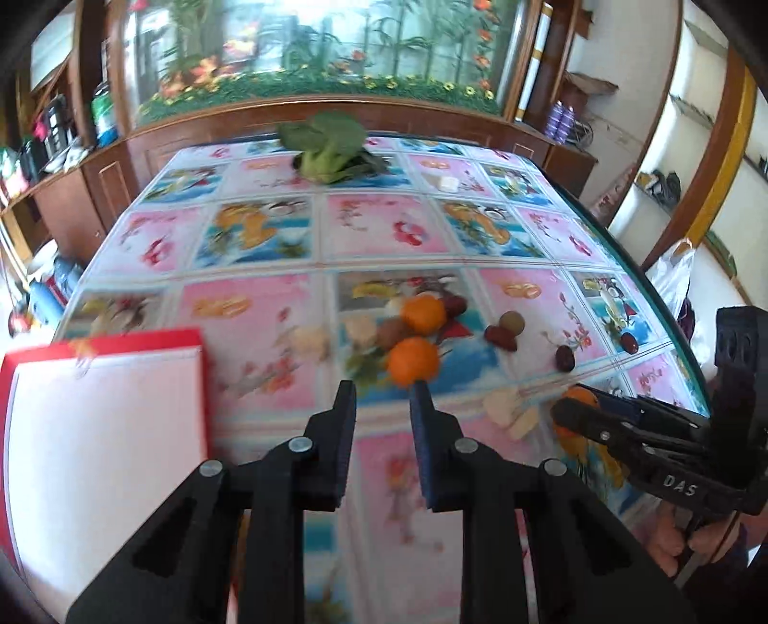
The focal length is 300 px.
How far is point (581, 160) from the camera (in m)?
1.149
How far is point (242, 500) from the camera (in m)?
0.062
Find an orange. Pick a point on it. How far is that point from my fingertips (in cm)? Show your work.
Where the fingertips would meet: at (379, 393), depth ≈ 13.1 cm
Orange: at (414, 358), depth ≈ 18.1 cm
Ahead = object depth − fingertip depth = 18.1 − 13.1 = 5.0 cm
Right of the fingertips ≈ 2.1 cm
Down from the fingertips ≈ -0.9 cm
Distance = √(ahead² + right² + down²) = √(5.0² + 2.1² + (-0.9)²) = 5.5 cm
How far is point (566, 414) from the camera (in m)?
0.140
